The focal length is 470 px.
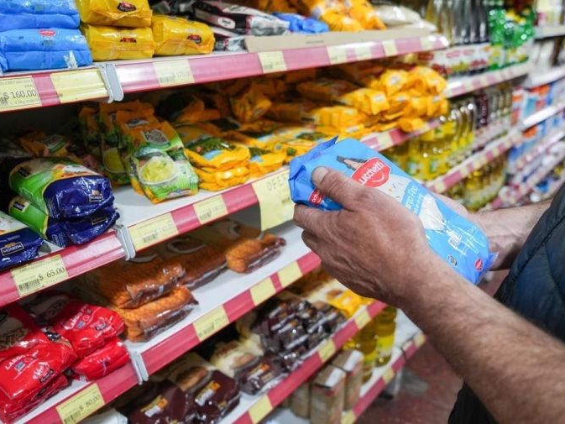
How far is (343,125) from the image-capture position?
1744mm

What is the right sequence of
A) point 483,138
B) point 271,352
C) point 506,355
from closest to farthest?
1. point 506,355
2. point 271,352
3. point 483,138

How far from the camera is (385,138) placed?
1.83m

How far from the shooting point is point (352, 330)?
1867 millimetres

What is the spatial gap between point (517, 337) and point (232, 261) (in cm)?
104

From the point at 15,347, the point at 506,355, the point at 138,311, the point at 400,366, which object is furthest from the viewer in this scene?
the point at 400,366

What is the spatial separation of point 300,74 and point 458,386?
1.78 metres

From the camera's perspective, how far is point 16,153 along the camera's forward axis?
3.70 feet

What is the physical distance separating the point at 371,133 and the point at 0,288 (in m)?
1.38

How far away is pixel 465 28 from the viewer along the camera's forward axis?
2.72 metres

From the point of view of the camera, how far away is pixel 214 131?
1.51m

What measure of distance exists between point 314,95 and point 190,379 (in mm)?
1172

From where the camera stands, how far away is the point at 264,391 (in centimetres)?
153

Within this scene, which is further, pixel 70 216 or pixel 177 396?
pixel 177 396

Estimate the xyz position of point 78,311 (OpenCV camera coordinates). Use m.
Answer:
(-0.50, 0.24, 1.14)

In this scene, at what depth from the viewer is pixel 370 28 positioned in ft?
5.93

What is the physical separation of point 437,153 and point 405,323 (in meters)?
0.92

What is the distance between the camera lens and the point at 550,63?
4.01 m

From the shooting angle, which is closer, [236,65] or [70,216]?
[70,216]

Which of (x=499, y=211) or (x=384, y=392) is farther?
(x=384, y=392)

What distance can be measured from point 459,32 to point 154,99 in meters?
1.93

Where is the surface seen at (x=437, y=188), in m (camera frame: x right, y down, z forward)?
(0.74, -0.11, 2.28)

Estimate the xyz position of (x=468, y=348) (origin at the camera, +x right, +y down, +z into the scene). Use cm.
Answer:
(22, 16, 58)
